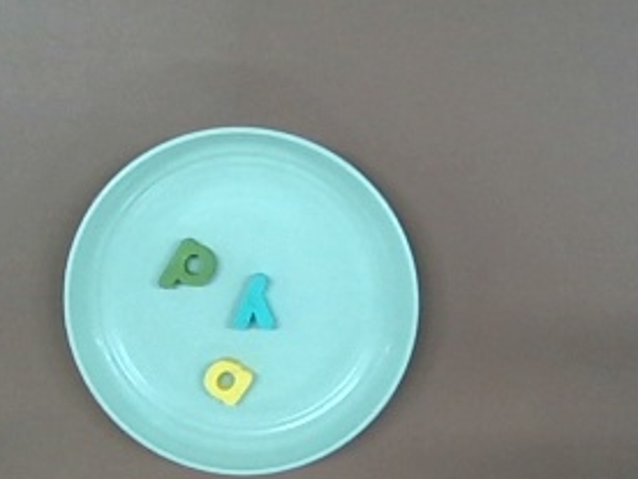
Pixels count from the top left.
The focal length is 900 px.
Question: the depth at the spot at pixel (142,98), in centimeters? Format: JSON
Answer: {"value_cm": 51.1}

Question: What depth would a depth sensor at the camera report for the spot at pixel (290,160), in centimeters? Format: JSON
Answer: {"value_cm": 50.1}

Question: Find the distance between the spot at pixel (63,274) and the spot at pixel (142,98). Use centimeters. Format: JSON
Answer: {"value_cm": 11.2}

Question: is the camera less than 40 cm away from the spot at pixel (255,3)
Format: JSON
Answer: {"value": false}

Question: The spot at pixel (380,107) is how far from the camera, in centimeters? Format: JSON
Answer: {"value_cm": 51.0}

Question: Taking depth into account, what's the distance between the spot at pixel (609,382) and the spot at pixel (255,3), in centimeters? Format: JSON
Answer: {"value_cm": 29.9}

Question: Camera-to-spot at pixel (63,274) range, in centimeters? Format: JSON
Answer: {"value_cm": 52.4}

